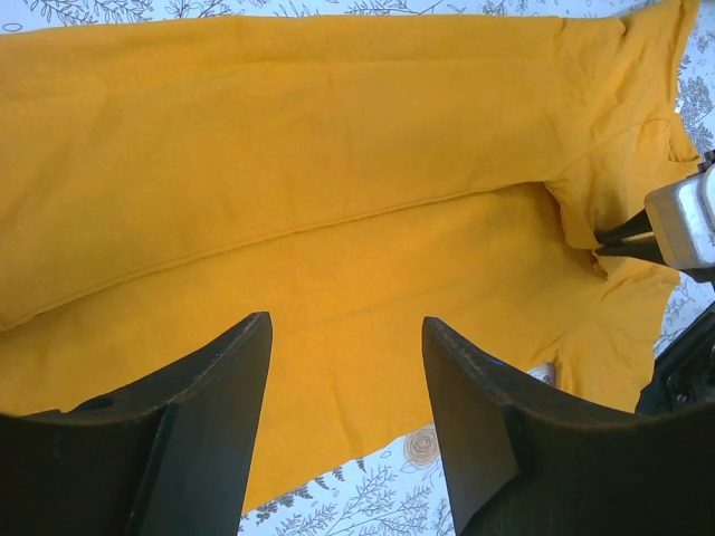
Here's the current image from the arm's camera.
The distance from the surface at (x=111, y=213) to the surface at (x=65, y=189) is 2.4 centimetres.
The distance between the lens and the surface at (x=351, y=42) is 29.1 centimetres.
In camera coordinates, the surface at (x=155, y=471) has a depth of 6.4 centimetres.
